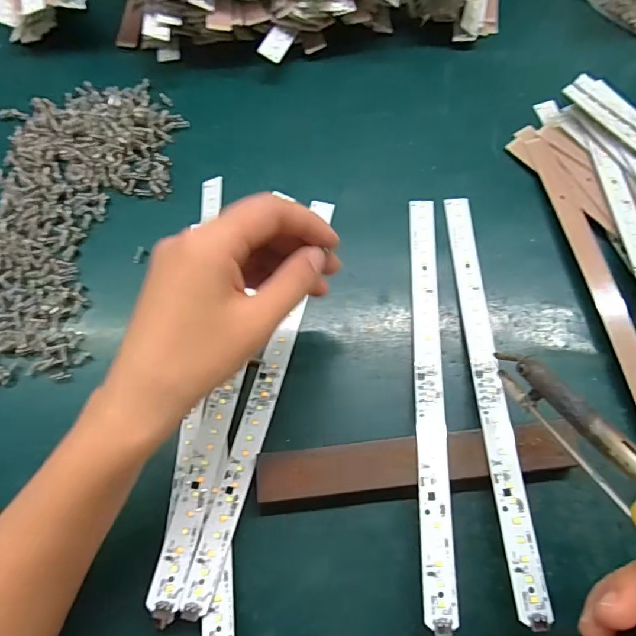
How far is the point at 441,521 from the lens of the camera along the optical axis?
0.840ft

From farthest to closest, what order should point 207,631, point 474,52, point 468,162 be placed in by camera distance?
point 474,52, point 468,162, point 207,631

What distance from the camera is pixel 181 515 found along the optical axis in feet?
0.906

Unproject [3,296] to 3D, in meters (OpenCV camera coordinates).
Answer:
(-0.220, -0.013, 0.358)

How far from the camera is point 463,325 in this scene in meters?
0.324

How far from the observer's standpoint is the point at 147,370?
0.209m

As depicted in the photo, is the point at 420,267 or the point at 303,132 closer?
the point at 420,267

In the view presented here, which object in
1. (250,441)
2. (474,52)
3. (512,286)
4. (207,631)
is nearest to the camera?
(207,631)

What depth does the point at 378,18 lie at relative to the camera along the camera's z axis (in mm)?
432

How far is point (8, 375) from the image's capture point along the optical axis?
33.9 cm

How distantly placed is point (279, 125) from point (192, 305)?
0.253 m

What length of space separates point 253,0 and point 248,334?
1.060 feet

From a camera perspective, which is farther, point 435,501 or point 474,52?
point 474,52

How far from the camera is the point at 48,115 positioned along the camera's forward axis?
41.3 cm

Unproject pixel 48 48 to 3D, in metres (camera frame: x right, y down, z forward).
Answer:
(-0.233, -0.232, 0.459)

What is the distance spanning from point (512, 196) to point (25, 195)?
369 millimetres

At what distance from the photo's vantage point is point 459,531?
0.911 ft

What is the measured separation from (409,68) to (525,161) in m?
0.130

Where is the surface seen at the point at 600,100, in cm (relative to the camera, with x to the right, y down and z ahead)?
(22.3, -16.9, 37.2)

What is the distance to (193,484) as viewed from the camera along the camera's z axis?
0.285 meters

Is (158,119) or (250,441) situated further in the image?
(158,119)

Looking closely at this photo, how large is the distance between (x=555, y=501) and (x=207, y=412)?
22.4 cm

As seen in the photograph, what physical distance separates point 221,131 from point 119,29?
0.451 ft
